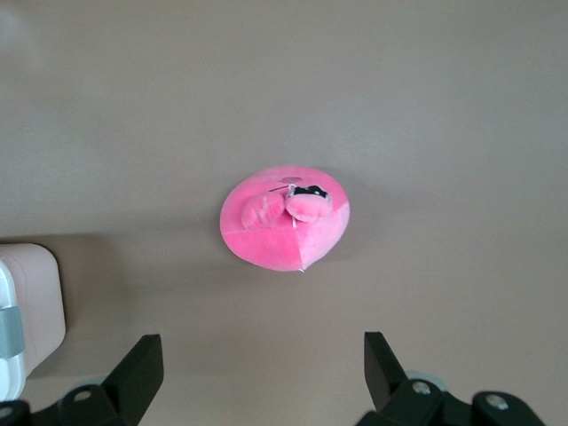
Q1. Tell me how far into the scene the spot at pixel (276, 153) sits, measured from the camera.
A1. 22.3 in from the camera.

Q2. Is it the case that the spot at pixel (357, 300) lies farther from the camera than the spot at pixel (385, 371)?
A2. Yes.

Q3. I'd like the distance from the camera to the spot at pixel (84, 139).
A3. It's 22.3 in away.

Q4. I'm wondering how far the spot at pixel (357, 300) is from the spot at pixel (276, 153).
A4. Around 11.3 in.

